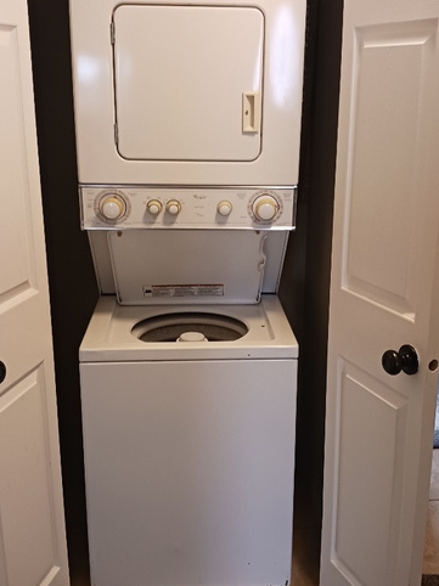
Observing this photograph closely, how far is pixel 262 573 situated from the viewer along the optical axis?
6.86 ft

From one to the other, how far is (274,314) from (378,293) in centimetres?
58

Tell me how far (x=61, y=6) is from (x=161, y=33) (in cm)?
56

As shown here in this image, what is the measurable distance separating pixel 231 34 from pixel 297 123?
0.93 ft

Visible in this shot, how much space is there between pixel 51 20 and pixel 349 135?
109 cm

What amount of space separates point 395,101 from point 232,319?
92 cm

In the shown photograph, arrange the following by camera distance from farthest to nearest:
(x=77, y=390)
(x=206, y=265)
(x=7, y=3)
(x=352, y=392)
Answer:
(x=77, y=390)
(x=206, y=265)
(x=352, y=392)
(x=7, y=3)

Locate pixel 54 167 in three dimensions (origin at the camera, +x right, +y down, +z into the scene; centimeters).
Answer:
(-54, -41, 233)

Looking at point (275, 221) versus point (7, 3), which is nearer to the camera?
point (7, 3)

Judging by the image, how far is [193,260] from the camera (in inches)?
83.5

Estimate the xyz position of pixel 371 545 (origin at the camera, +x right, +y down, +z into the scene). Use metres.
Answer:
(0.38, 0.63, 1.76)

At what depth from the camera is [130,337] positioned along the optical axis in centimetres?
196

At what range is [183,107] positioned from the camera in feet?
6.04

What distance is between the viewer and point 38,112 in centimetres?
227

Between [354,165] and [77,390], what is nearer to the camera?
[354,165]

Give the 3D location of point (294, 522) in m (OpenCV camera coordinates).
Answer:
(0.26, 0.79, 2.44)

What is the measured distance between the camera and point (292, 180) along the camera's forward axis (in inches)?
75.7

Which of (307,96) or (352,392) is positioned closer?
(352,392)

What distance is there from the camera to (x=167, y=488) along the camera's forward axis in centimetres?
199

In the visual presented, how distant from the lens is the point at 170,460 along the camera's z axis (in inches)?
77.5

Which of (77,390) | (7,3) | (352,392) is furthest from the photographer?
(77,390)

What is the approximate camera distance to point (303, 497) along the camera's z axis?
2.58 m

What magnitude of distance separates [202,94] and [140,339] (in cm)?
72
